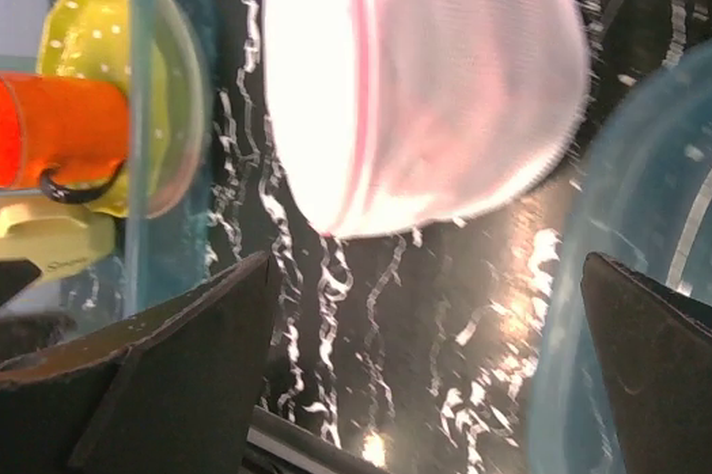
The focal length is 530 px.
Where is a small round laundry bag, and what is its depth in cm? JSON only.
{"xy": [425, 48], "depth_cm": 19.5}
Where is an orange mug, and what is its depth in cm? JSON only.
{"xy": [61, 128], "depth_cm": 38.7}
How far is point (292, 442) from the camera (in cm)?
43.2
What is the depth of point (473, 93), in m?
0.21
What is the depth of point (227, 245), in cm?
43.5
